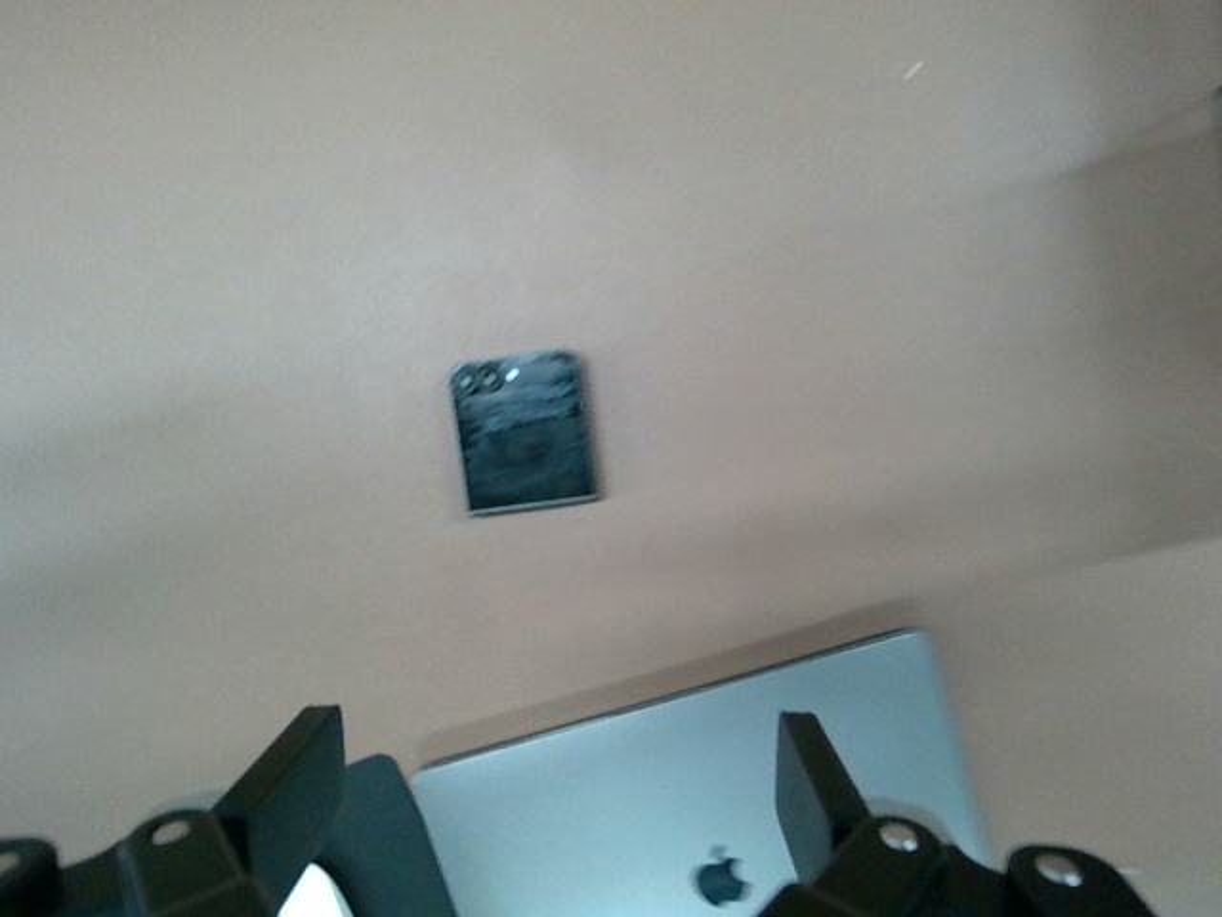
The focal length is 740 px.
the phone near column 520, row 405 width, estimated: 6.9cm
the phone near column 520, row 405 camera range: 40.2cm
